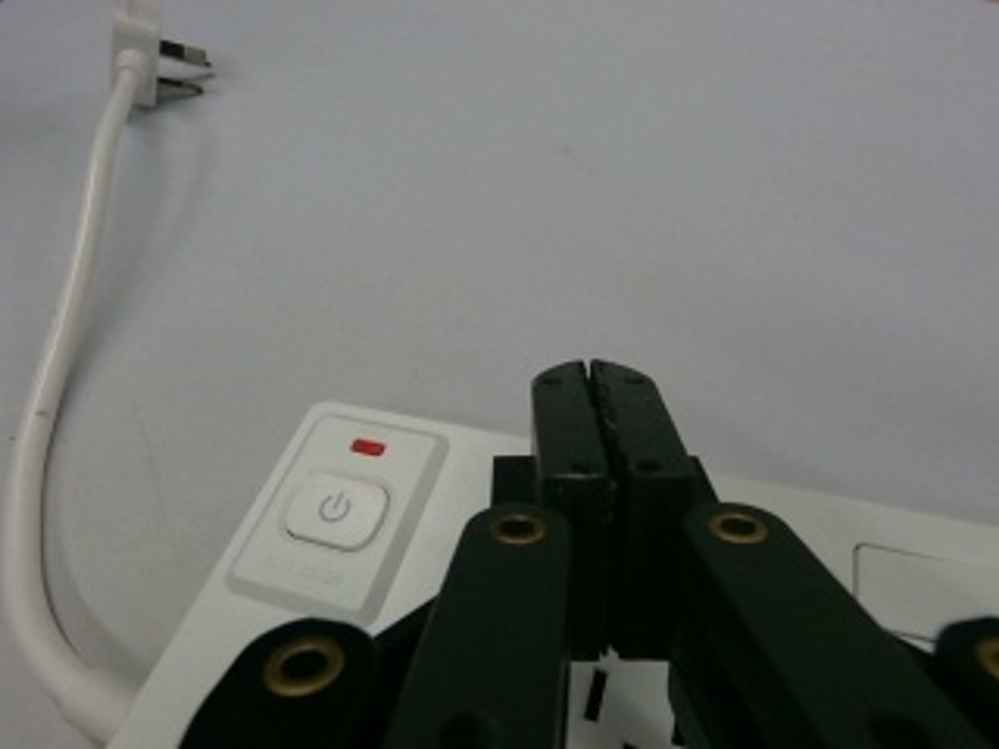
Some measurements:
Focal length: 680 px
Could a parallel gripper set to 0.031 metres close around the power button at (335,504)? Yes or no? yes
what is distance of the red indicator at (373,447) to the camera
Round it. approximately 0.13 metres
